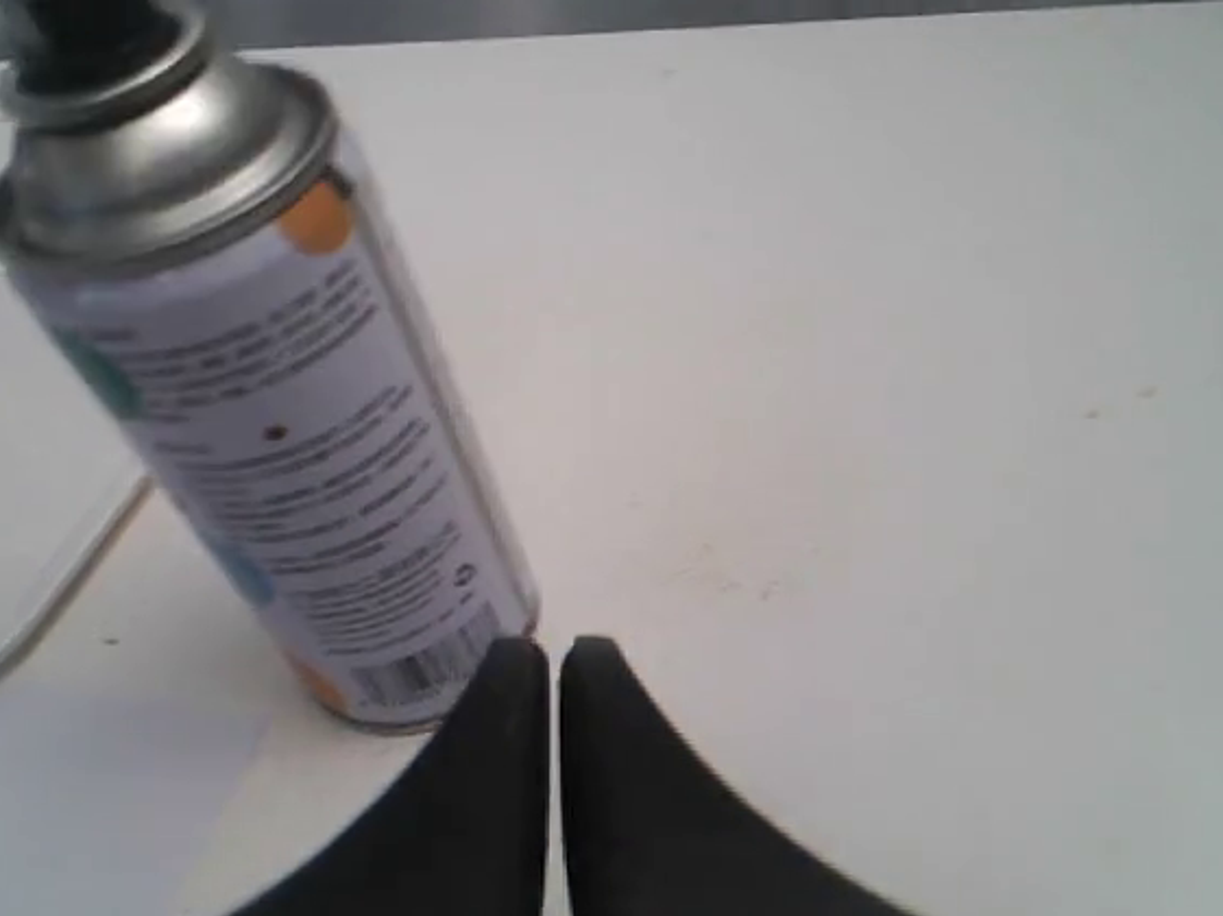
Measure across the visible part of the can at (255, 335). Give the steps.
Actual size ~ 5.4 cm
Endpoints: (125, 432), (391, 235)
Size in the image = sqrt((391 - 125)**2 + (432 - 235)**2) = 331 px
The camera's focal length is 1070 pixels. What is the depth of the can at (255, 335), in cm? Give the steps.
Depth = focal length * actual size / size in the image = 1070 * 5.4 / 331 = 17.5 cm
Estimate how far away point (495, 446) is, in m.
0.302
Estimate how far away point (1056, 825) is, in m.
0.200
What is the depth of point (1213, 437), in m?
0.254
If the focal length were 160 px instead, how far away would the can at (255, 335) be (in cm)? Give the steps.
Depth = focal length * actual size / size in the image = 160 * 5.4 / 331 = 2.6 cm
